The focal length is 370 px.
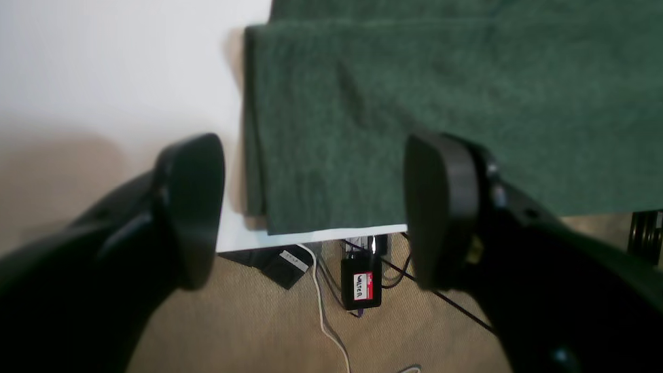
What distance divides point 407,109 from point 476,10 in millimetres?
56

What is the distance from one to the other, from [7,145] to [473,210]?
18.3 cm

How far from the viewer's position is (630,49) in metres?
0.201

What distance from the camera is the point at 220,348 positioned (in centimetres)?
103.7

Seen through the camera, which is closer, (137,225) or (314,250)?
(137,225)

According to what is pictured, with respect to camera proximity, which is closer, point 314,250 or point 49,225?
point 49,225

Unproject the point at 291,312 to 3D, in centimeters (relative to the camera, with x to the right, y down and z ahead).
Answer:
(-11.5, 35.6, 104.9)

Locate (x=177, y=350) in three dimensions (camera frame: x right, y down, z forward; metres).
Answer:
(-0.425, 0.454, 1.017)

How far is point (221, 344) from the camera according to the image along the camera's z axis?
1.034m

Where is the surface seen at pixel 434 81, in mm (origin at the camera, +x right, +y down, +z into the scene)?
(48, -49, 174)

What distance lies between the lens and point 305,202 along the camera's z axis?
0.552 feet

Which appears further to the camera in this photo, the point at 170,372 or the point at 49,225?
the point at 170,372

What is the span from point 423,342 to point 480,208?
1206 millimetres

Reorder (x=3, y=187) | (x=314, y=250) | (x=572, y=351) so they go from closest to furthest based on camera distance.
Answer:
(x=572, y=351)
(x=3, y=187)
(x=314, y=250)

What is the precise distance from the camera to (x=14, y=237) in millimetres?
159

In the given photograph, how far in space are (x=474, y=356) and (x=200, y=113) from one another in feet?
4.250

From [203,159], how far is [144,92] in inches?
3.25

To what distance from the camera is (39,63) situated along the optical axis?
0.145 meters

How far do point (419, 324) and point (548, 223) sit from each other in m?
1.165

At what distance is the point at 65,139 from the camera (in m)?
0.154

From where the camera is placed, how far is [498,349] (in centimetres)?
121.7

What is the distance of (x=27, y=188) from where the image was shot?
0.156 meters

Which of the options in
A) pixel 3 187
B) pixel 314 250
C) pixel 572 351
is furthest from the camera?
pixel 314 250
